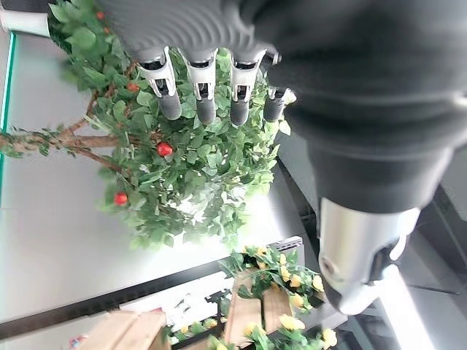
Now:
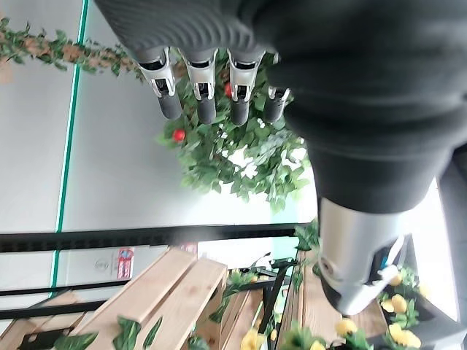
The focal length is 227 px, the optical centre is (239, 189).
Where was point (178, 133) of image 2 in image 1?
[119, 196]
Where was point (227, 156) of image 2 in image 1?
[176, 207]
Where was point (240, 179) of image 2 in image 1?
[192, 227]
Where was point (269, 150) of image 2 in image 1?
[209, 195]
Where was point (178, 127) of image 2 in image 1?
[119, 191]
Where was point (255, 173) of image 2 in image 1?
[204, 218]
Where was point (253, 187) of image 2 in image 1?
[205, 231]
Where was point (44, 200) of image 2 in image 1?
out of view
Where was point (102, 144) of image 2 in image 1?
[35, 223]
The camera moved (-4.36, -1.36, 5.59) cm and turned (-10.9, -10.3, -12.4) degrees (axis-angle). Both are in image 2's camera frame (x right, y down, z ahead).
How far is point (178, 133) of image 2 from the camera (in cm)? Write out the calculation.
In image 1: (119, 196)
Lens distortion: small
Without the rotation = (119, 196) rotated by (10.9, 10.3, 12.4) degrees = (171, 133)
Shift in x = 171 - 178 = -7 px, too small to triangulate
Estimated depth ≈ 101.0 cm
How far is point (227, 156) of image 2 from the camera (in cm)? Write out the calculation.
In image 1: (176, 207)
Lens distortion: small
Without the rotation = (176, 207) rotated by (10.9, 10.3, 12.4) degrees = (220, 155)
Shift in x = 220 - 227 = -7 px, too small to triangulate
Estimated depth ≈ 98.2 cm
